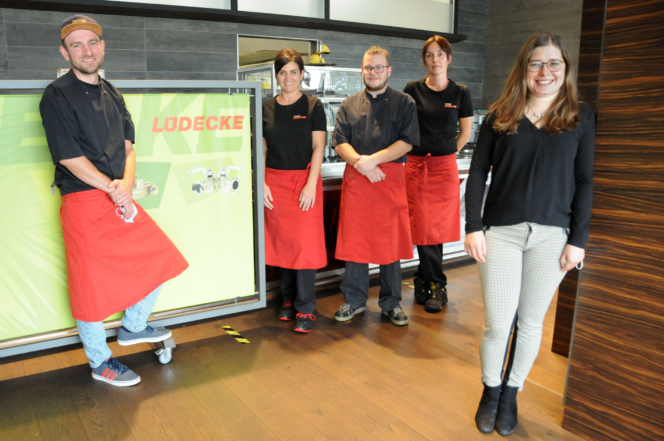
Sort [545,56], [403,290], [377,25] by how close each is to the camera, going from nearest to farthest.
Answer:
[545,56] → [403,290] → [377,25]

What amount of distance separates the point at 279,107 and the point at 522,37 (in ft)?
17.9

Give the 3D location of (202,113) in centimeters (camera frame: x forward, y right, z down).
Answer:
(246, -62, -52)

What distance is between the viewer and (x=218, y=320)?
3021mm

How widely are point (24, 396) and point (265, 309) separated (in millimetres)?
1381

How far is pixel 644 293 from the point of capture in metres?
1.69

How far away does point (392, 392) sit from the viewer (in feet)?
7.30

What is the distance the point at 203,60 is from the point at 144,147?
3.18 m

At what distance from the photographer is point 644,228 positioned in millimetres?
1681

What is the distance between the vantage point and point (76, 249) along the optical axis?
6.88ft

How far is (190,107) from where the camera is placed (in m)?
2.42

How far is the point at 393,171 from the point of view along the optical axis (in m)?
2.83

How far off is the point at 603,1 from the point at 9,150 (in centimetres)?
273

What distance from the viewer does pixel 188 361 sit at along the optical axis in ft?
8.20

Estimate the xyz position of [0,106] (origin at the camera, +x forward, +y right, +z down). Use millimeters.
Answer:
(2033, -1317, -454)

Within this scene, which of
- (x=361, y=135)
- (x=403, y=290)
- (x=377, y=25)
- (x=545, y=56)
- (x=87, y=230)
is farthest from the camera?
(x=377, y=25)

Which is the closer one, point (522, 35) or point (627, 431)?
point (627, 431)

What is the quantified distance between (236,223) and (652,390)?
6.26 feet

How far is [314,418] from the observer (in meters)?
2.03

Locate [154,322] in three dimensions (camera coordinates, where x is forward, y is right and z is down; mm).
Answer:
(2506, -868, 498)

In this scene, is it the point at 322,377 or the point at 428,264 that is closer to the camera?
the point at 322,377

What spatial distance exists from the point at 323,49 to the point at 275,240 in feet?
10.1

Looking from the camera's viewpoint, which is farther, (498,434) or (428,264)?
(428,264)
